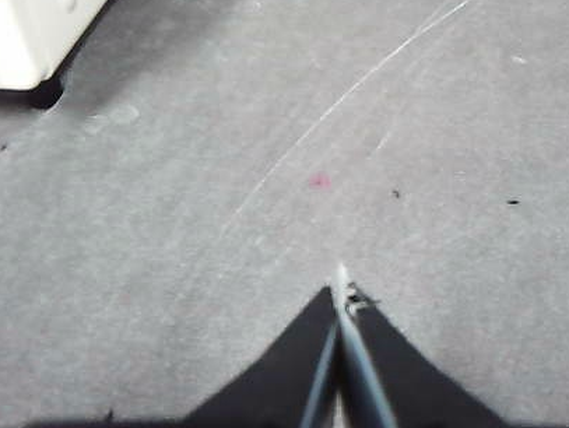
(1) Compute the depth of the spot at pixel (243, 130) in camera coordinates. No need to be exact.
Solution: Somewhere near 32 centimetres.
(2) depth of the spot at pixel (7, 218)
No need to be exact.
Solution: Roughly 29 centimetres.
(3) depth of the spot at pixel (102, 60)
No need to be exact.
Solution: The depth is 37 centimetres.
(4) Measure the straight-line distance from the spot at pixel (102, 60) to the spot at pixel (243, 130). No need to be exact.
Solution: About 11 centimetres apart.
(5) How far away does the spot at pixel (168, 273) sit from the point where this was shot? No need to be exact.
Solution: Maybe 26 centimetres.
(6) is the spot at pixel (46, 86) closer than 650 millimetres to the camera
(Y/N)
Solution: Y
